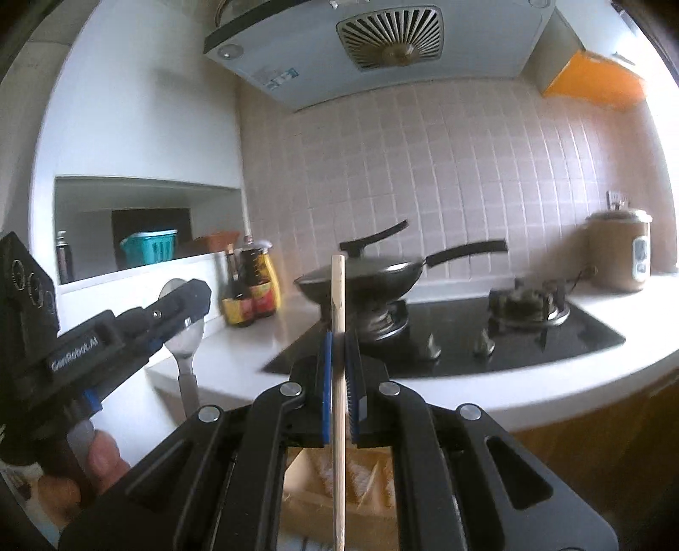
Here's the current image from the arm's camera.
closer to viewer the surface at x=180, y=213 vs the surface at x=515, y=299 ... The surface at x=515, y=299.
camera depth of the surface at x=493, y=134 ... 67cm.
est. distance the surface at x=515, y=299 to the surface at x=462, y=182 ... 43cm.
nearest pick (the surface at x=462, y=182, the surface at x=296, y=466) ... The surface at x=296, y=466.
the surface at x=372, y=116 camera range ... 78cm.
straight-line distance the surface at x=372, y=116 to the surface at x=393, y=139 ... 12cm.
range to the surface at x=393, y=139 ... 78cm.
distance between the surface at x=180, y=213 and the surface at x=493, y=134 ... 131cm.
